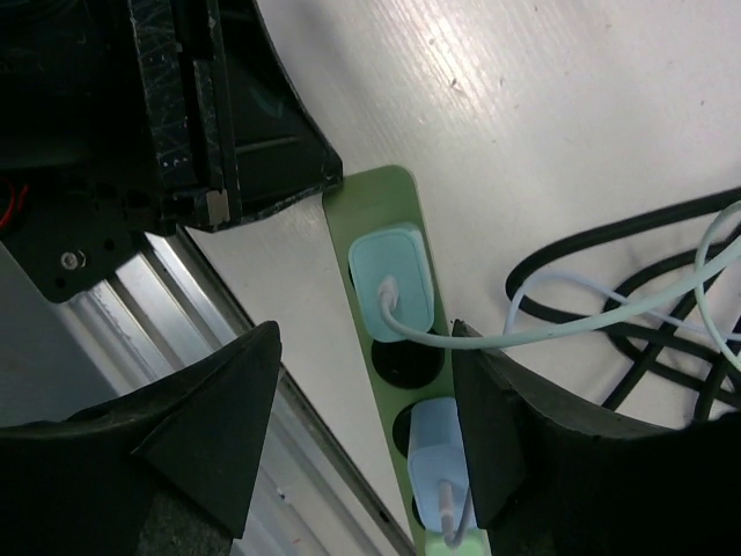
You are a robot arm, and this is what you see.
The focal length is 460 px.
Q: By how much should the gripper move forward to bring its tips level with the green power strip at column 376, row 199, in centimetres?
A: 8.5
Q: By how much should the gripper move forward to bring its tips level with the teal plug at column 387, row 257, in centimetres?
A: 4.0
